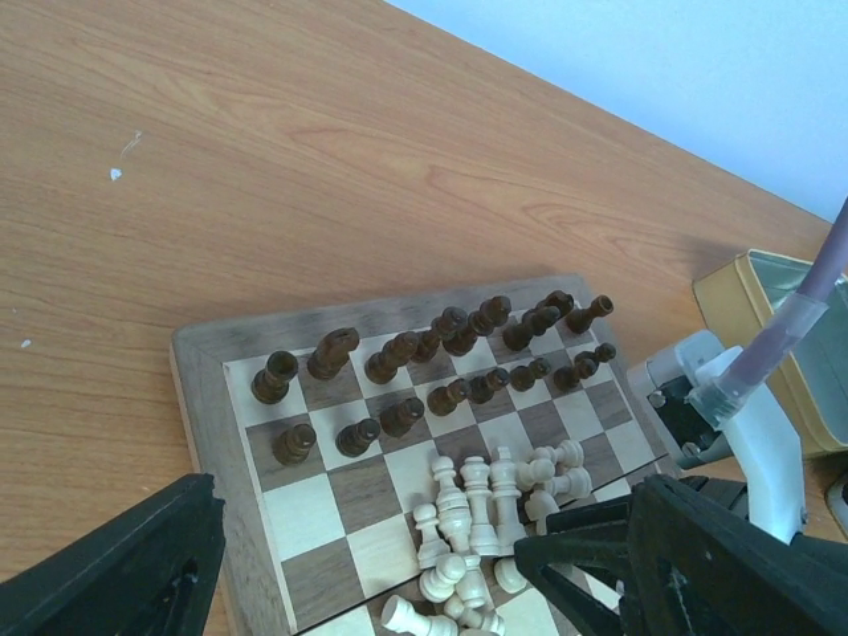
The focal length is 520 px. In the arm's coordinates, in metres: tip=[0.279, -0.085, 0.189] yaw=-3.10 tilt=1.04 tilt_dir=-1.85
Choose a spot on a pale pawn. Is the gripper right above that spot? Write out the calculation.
Pale pawn: at (437, 583)
Spot straight below the gripper: (258, 569)
Error right in the image ≈ 0.076 m
Error up in the image ≈ -0.004 m
Image right, in the arm's axes = (cos(yaw), sin(yaw)) = (cos(-3.10), sin(-3.10)) = (-0.999, -0.042)
Image up, in the arm's axes = (-sin(yaw), cos(yaw)) = (0.042, -0.999)
Move = error right × image right + error up × image up = 0.076 × (-0.999, -0.042) + (-0.004) × (0.042, -0.999) = (-0.076, 0.001) m
Goal = tip + move = (0.279, -0.085) + (-0.076, 0.001) = (0.203, -0.084) m
Length of the move = √((-0.076)² + 0.001²) = 0.076 m
Lined up (within 0.02 m)? 0.076 ≥ 0.02, so no
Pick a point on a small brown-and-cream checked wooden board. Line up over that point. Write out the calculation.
Small brown-and-cream checked wooden board: at (322, 537)
Spot straight below the gripper: (258, 569)
Error right in the image ≈ 0.027 m
Error up in the image ≈ 0.014 m
Image right, in the arm's axes = (cos(yaw), sin(yaw)) = (cos(-3.10), sin(-3.10)) = (-0.999, -0.042)
Image up, in the arm's axes = (-sin(yaw), cos(yaw)) = (0.042, -0.999)
Move = error right × image right + error up × image up = 0.027 × (-0.999, -0.042) + 0.014 × (0.042, -0.999) = (-0.026, -0.015) m
Goal = tip + move = (0.279, -0.085) + (-0.026, -0.015) = (0.253, -0.100) m
Length of the move = √((-0.026)² + (-0.015)²) = 0.030 m
Lined up before the move (within 0.02 m)? 0.030 ≥ 0.02, so no
